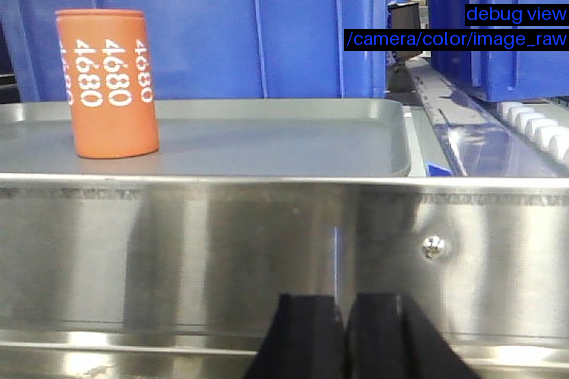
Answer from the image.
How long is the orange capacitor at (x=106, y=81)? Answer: 0.082 metres, roughly.
